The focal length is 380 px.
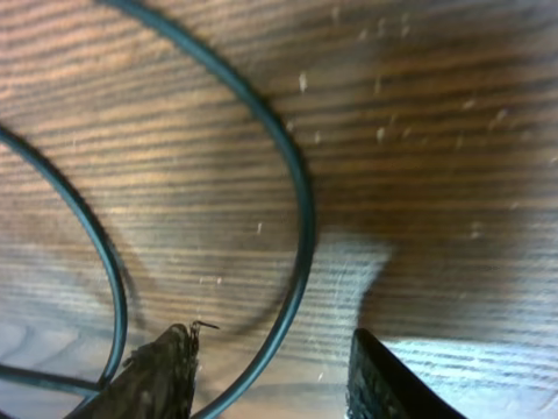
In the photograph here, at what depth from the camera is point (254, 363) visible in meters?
0.118

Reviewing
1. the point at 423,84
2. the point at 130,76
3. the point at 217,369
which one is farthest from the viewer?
the point at 217,369

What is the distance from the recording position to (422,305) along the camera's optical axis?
0.306 feet

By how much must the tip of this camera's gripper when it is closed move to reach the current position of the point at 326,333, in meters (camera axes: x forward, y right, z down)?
(0.012, 0.014, 0.001)

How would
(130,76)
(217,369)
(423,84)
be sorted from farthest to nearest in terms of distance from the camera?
(217,369) → (130,76) → (423,84)

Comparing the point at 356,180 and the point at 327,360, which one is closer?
the point at 356,180

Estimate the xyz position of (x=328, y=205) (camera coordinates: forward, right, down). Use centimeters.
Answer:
(9.2, 1.2, -0.1)

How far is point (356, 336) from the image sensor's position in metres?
0.088

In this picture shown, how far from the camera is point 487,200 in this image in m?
0.079

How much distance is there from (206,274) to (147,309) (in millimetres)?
32

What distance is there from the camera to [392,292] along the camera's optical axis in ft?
0.312

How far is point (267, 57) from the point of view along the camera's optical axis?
8.3cm

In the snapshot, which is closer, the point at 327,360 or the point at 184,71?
the point at 184,71

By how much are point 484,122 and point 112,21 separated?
0.291 ft

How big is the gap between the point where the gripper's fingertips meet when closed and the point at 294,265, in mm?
21

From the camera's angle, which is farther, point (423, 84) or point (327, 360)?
point (327, 360)

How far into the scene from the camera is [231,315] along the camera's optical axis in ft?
0.385

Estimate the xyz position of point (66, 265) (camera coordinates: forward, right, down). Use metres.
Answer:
(0.136, -0.077, 0.021)

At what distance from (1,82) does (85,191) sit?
0.041 m

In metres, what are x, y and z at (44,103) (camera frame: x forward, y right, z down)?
(0.110, -0.069, -0.031)

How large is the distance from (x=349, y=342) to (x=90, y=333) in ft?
0.342

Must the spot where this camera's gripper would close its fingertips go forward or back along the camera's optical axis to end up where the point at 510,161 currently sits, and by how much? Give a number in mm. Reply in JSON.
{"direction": "back", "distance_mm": 20}

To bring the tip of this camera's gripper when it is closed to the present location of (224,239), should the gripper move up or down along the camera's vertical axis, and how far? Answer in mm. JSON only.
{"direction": "up", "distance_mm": 26}

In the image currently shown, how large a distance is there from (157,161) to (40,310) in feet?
0.325

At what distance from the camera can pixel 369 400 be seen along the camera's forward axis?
0.077 meters

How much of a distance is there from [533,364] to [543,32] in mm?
74

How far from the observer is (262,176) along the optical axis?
9.5 centimetres
